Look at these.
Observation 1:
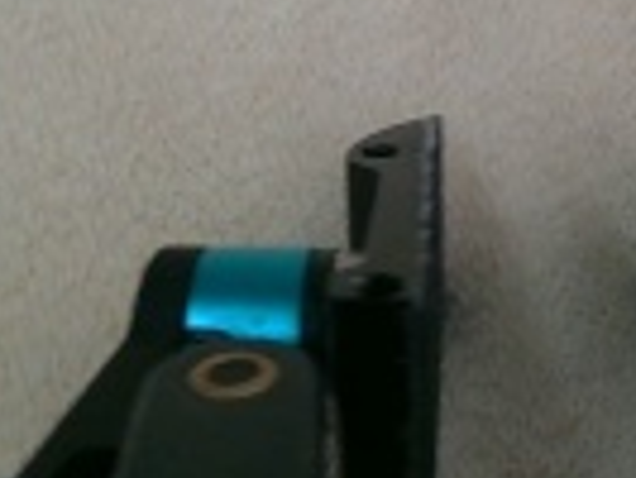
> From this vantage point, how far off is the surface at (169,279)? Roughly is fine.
I'd estimate 3 in.
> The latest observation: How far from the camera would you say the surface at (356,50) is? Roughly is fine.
It's about 5 in away.
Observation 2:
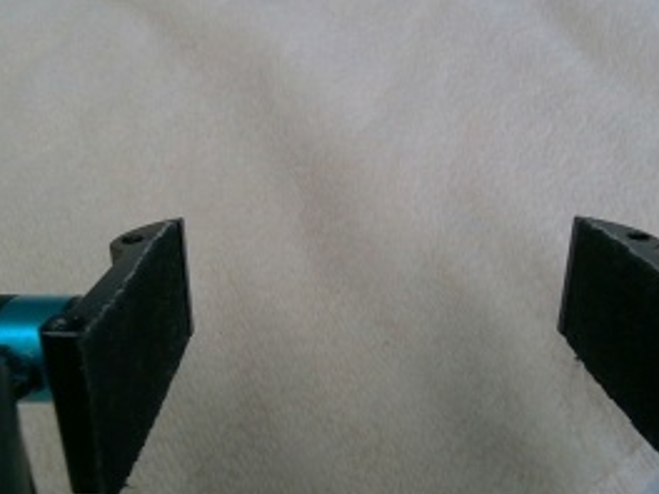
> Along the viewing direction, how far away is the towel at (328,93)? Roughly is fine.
Around 7 in.
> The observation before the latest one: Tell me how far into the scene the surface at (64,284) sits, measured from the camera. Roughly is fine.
I'd estimate 5 in.
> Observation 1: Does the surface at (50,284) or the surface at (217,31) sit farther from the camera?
the surface at (217,31)
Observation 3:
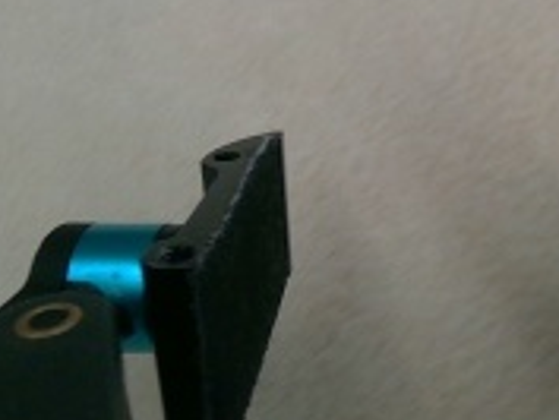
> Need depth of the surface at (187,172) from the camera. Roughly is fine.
It's 6 in away.
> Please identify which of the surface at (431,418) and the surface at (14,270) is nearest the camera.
The surface at (431,418) is the nearer one.
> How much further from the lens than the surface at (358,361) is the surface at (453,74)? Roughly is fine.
1 in.
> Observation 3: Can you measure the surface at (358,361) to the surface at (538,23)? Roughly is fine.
Roughly 3 in in a straight line.
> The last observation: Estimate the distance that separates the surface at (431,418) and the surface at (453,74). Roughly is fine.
They're about 3 in apart.
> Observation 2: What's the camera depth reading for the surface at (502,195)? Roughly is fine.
Approximately 6 in.
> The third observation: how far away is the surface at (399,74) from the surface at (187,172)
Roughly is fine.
2 in or so.
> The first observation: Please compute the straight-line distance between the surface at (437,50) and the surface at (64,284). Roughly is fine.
Close to 2 in.
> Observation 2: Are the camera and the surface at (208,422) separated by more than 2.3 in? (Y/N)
Y
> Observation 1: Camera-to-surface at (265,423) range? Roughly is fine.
Its depth is about 3 in.
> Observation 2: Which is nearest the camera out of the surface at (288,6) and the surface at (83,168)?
It looks like the surface at (83,168) is nearer.
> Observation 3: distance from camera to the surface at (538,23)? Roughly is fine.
6 in or so.
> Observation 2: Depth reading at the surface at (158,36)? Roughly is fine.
The camera is 7 in from the surface at (158,36).
